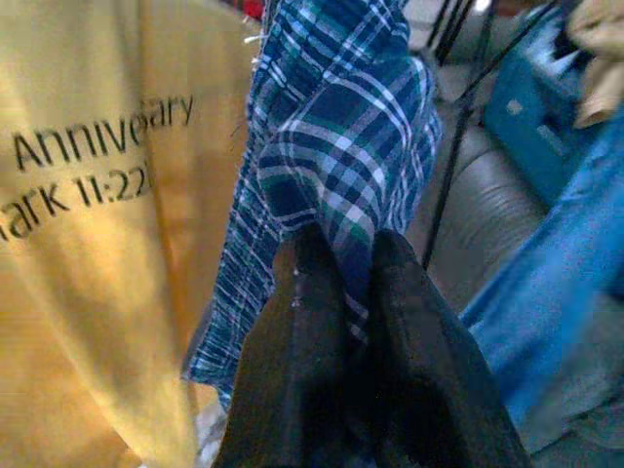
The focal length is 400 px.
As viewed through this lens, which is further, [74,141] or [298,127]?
[74,141]

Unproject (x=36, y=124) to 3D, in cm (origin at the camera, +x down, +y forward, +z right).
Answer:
(-5.6, 21.5, -14.7)

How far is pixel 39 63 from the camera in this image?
0.20 metres

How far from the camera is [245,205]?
0.13 metres

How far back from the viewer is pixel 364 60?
101mm

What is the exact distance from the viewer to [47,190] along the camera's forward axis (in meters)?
0.24

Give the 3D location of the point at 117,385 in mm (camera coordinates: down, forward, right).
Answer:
(137, 347, -168)

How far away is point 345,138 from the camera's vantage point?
8.2cm

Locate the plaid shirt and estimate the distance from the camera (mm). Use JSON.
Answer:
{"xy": [332, 145], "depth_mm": 82}

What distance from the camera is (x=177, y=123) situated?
28.7cm

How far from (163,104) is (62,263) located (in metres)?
0.13

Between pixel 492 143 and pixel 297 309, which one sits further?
pixel 492 143

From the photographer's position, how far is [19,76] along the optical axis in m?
0.20

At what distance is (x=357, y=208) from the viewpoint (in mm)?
76

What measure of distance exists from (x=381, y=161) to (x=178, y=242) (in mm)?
285

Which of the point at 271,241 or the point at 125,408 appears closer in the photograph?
the point at 271,241

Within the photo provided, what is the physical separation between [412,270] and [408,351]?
0.051 ft

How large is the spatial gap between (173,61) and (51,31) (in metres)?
0.08
